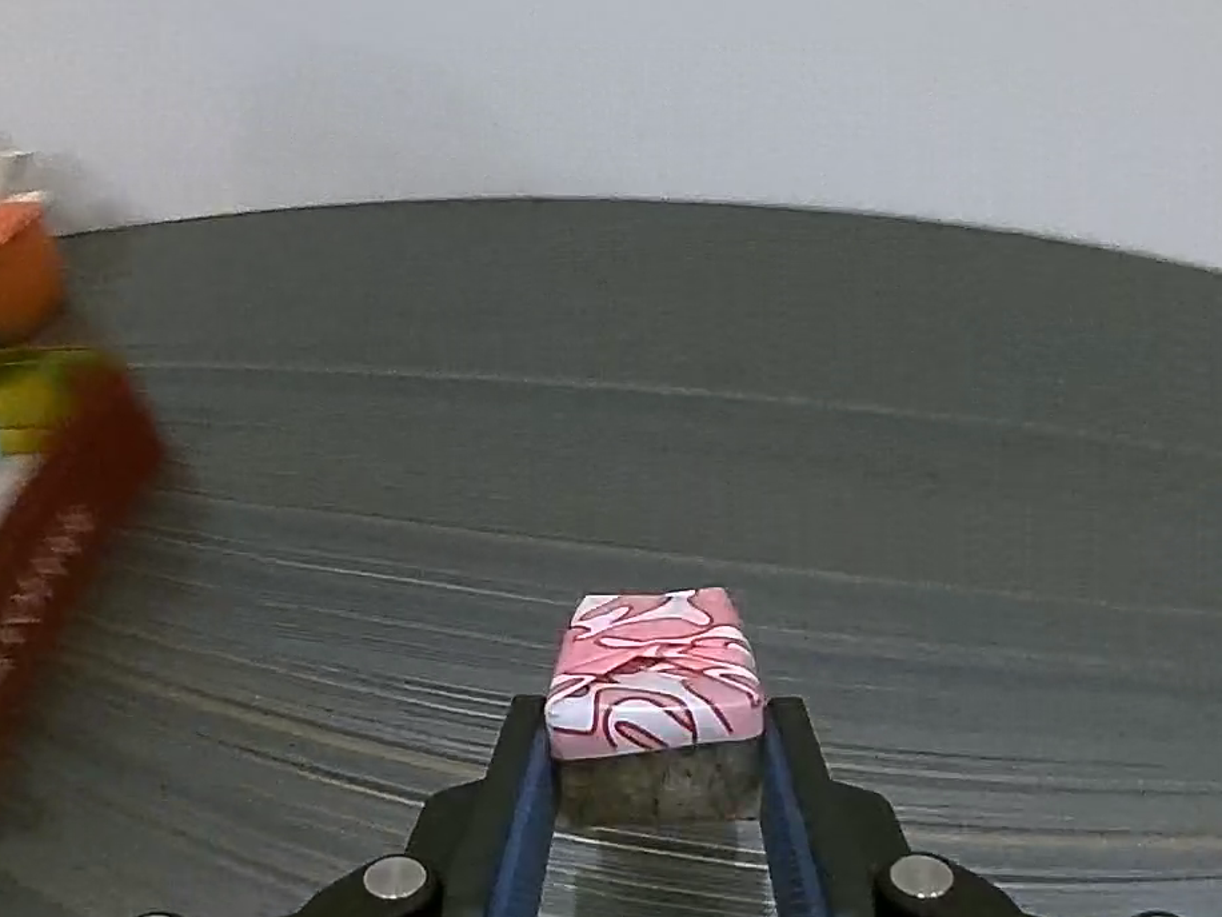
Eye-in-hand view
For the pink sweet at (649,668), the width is 0.03 m.
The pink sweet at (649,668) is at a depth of 0.12 m.
